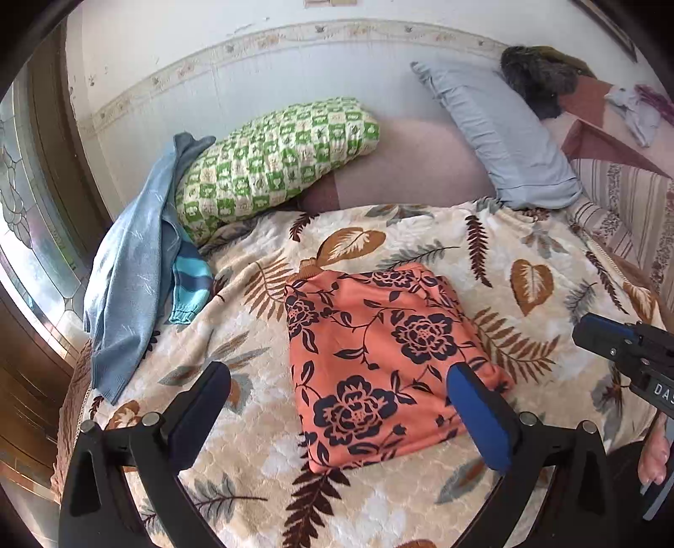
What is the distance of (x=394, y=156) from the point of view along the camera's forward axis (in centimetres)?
58.5

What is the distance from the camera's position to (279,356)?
346 millimetres

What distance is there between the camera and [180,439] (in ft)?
0.206

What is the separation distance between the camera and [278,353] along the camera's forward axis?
0.350 m

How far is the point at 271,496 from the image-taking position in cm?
20.4

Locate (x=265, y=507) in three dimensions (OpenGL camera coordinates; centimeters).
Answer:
(-7.5, -22.9, -19.4)

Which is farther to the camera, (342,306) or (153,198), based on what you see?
(153,198)

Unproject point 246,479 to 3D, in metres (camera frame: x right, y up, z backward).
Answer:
(-0.098, -0.209, -0.217)

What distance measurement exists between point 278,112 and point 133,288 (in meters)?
0.588

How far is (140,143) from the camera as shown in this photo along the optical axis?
2.213ft

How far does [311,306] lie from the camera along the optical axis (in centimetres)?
33.9

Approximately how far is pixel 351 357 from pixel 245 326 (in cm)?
19.4

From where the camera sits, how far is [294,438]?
25.5cm

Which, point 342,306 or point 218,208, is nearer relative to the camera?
point 342,306

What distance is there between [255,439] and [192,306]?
274 millimetres

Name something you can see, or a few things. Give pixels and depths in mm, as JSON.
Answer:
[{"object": "grey-blue pillow", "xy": [505, 135], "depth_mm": 483}, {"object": "light blue garment", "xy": [126, 286], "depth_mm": 392}, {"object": "striped teal sleeve", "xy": [189, 283], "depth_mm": 454}, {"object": "leaf-print blanket", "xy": [527, 261], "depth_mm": 443}, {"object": "green checked pillow", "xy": [274, 163], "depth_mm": 494}]

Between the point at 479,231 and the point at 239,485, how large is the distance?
2.128 feet
